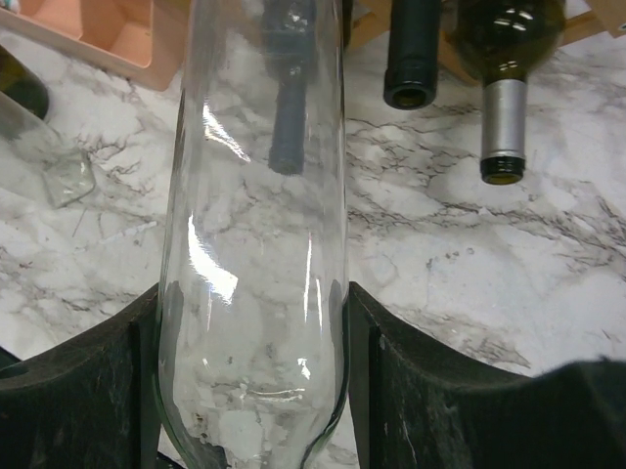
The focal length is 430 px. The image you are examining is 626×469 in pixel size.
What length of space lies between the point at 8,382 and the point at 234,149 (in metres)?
0.089

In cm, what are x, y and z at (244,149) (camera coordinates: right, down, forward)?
(-2.2, -2.6, 13.1)

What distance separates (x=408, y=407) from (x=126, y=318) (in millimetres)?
72

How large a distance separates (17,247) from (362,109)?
0.363 m

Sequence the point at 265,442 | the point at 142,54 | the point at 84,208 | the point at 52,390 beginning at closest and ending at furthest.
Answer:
the point at 52,390 → the point at 265,442 → the point at 84,208 → the point at 142,54

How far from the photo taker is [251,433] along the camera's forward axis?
108mm

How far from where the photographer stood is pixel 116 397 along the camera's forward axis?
0.269 ft

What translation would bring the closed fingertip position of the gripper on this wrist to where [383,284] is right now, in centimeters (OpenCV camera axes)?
(7.8, 2.3, 22.2)

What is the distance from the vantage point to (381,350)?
0.088m

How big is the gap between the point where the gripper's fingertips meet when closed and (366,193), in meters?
0.255

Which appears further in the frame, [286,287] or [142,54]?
[142,54]

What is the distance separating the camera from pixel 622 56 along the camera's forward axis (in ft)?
1.330

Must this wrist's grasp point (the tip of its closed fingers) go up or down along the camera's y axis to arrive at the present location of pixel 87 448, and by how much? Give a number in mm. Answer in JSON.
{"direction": "down", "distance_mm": 17}

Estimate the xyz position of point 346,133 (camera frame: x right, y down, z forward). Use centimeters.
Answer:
(3.0, -9.4, 40.1)

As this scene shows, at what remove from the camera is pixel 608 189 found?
0.380 meters

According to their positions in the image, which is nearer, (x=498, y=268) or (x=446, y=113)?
(x=498, y=268)

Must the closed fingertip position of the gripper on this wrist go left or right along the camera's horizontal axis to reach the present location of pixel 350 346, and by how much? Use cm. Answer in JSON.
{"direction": "right", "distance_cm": 2.9}

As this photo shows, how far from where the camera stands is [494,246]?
37.3cm

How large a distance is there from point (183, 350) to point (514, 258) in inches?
12.98

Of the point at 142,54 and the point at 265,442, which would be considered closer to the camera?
the point at 265,442

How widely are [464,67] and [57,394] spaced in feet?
1.181

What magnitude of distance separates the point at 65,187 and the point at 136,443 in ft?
1.251

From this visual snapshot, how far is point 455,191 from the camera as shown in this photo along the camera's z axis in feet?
1.264

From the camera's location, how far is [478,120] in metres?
0.398

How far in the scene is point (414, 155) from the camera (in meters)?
0.394

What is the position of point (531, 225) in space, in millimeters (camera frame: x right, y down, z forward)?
(184, -8, 376)

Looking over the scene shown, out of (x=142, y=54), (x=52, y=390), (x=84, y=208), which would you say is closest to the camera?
(x=52, y=390)
